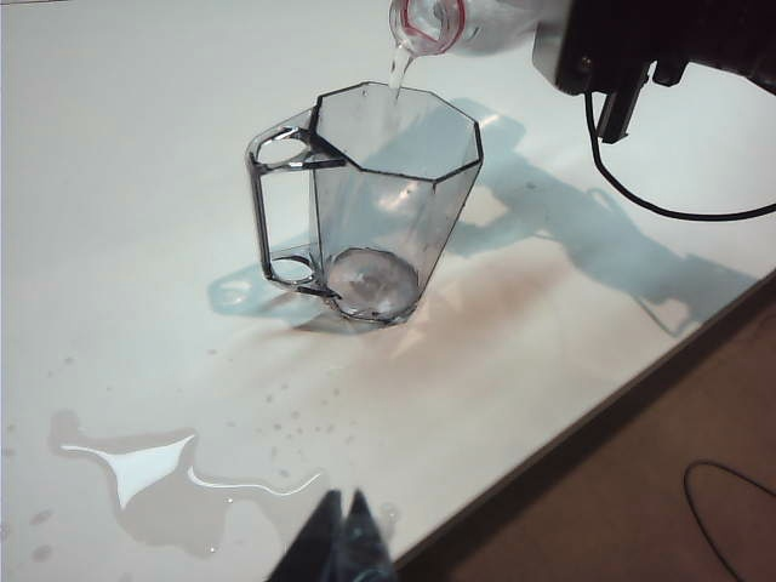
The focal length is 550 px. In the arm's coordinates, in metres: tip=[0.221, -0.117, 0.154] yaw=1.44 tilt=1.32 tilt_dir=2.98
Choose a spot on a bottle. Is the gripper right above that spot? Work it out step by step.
Bottle: pixel (427, 27)
Going straight down, the gripper lands: below the image
Error right in the image ≈ 0.019 m
Error up in the image ≈ 0.238 m
Image right, in the arm's axes = (cos(yaw), sin(yaw)) = (cos(1.44), sin(1.44)) = (0.130, 0.991)
Image up, in the arm's axes = (-sin(yaw), cos(yaw)) = (-0.991, 0.130)
Move = error right × image right + error up × image up = 0.019 × (0.130, 0.991) + 0.238 × (-0.991, 0.130) = (-0.233, 0.050) m
New position = tip + move = (0.221, -0.117) + (-0.233, 0.050) = (-0.012, -0.067) m
Length of the move = √((-0.233)² + 0.050²) = 0.238 m
Lined up (within 0.02 m)? 0.238 ≥ 0.02, so no
